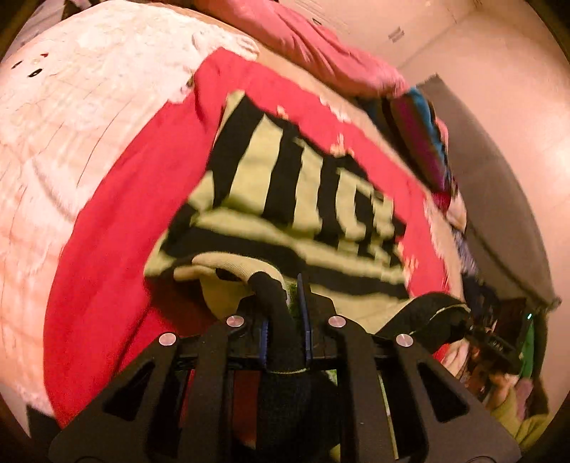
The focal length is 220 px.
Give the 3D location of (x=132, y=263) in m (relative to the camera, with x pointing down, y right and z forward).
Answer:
(0.030, -0.125, 0.146)

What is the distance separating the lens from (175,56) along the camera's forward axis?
0.296m

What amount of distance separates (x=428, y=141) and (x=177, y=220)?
936 mm

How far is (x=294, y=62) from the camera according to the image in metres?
0.627

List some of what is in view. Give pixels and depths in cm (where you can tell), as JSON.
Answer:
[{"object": "cushion", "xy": [424, 132], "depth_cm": 68.9}, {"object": "white quilted cover", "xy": [71, 107]}, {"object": "striped garment", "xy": [285, 199], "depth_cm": 26.2}, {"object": "red blanket", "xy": [118, 232], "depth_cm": 14.8}]

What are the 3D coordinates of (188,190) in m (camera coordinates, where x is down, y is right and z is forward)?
(-0.038, -0.100, 0.211)

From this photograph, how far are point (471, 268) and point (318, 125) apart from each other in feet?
3.883

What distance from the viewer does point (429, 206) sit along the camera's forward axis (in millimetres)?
739

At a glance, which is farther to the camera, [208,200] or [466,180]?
[466,180]

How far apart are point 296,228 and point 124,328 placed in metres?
0.210

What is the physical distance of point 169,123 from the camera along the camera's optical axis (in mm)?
229

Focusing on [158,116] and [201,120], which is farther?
[201,120]

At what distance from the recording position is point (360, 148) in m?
0.530

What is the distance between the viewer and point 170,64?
28.0 cm

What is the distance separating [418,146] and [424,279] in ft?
1.918

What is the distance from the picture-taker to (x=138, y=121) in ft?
0.694

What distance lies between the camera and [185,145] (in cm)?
23.2

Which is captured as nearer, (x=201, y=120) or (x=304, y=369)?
(x=304, y=369)
